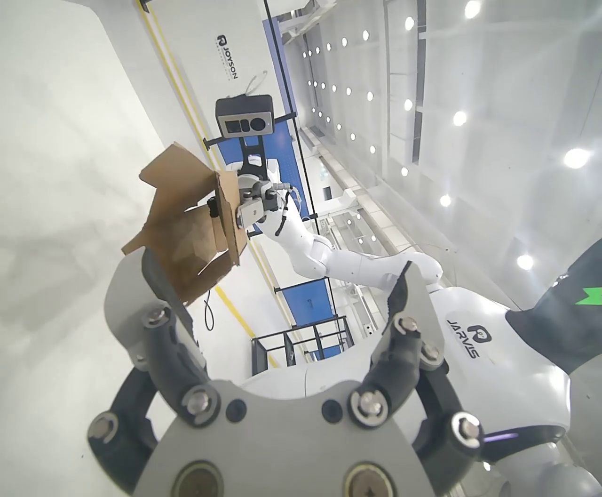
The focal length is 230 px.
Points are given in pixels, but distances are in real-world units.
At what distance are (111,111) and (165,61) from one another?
273.5 cm

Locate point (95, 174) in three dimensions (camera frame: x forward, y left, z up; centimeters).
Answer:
(32.2, 28.8, 11.7)

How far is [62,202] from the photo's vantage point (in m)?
0.259

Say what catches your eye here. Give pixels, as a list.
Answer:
- carton (183, 236)

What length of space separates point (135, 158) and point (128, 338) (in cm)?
47.4

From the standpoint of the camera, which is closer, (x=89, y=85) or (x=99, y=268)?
(x=99, y=268)

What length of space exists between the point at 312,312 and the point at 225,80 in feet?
14.095

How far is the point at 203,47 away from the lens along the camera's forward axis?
7.242 feet

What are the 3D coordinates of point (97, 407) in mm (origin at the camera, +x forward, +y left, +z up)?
(235, 215, -175)

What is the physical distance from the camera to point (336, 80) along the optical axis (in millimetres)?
5859

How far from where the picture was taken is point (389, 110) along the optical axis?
472.0 centimetres

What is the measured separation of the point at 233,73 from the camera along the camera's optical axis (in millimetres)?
2369

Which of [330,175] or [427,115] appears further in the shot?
[330,175]

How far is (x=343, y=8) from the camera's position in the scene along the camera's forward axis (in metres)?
4.597

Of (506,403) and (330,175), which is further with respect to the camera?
(330,175)

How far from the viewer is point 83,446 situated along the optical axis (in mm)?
204

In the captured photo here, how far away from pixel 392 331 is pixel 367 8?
21.120 feet

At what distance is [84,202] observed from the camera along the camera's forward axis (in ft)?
0.958
